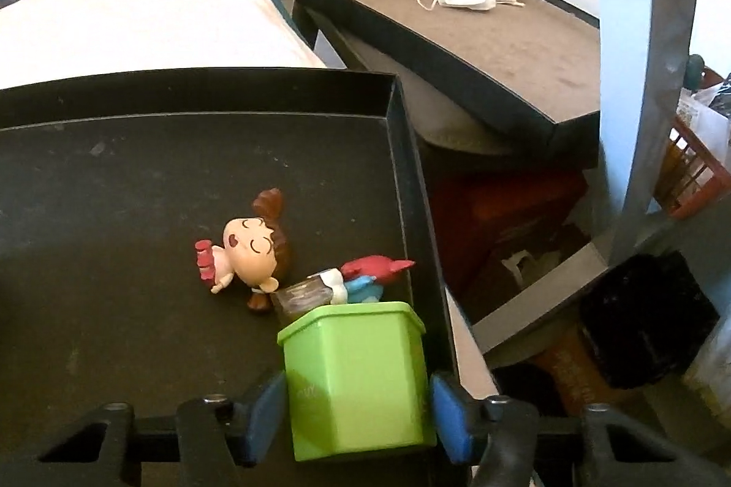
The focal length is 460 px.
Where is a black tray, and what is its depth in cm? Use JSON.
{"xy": [84, 189], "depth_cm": 22.3}
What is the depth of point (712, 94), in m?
0.351
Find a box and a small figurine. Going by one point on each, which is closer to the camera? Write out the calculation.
Box: pixel (339, 341), depth ≈ 13.0 cm
Small figurine: pixel (254, 253), depth ≈ 18.2 cm
Depths: 13.0 < 18.2
Closer: box
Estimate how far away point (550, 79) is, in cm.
40.3
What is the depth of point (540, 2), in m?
0.578
